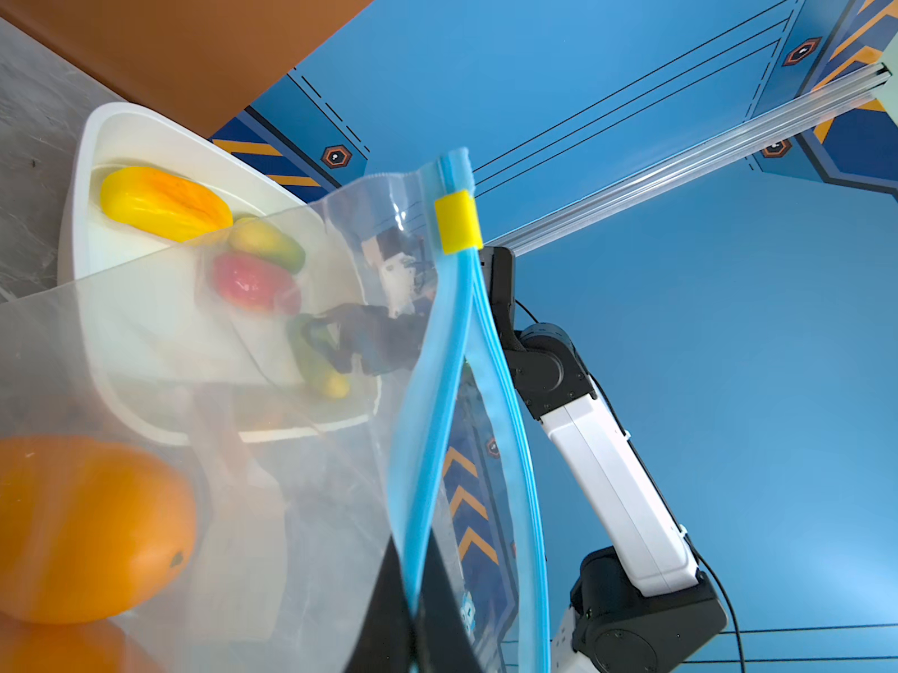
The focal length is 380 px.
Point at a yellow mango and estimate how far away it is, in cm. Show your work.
Location: (147, 199)
Edges: (156, 234), (176, 177)
Apparent size = √((176 − 156)² + (234 − 177)²) = 60 px
True size ≈ 5.8 cm
Distance = focal length × true size / apparent size = 380 × 5.8 / 60 = 36.7 cm
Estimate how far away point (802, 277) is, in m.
0.660
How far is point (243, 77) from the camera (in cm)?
44.0
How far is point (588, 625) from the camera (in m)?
0.361
